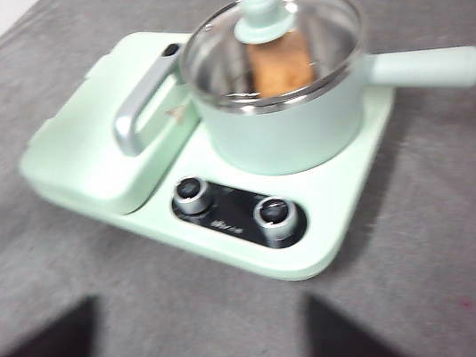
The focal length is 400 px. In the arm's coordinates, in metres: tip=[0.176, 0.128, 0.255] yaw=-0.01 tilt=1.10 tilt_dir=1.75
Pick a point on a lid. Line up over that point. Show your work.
Lid: at (220, 66)
Spot straight below the gripper: below the image
Gap right in the image ~ -0.015 m
Gap up in the image ~ 0.298 m
Image right, in the arm's axes = (cos(yaw), sin(yaw)) = (cos(-0.01), sin(-0.01)) = (1.000, -0.010)
Image up, in the arm's axes = (-sin(yaw), cos(yaw)) = (0.010, 1.000)
Move = gap right * image right + gap up * image up = -0.015 * (1.000, -0.010) + 0.298 * (0.010, 1.000) = (-0.012, 0.298) m
Goal = tip + move = (0.176, 0.128) + (-0.012, 0.298) = (0.164, 0.426) m
Length of the move = sqrt((-0.012)**2 + 0.298**2) = 0.298 m
Lined up before moving (within 0.02 m)? 0.298 >= 0.02, so no
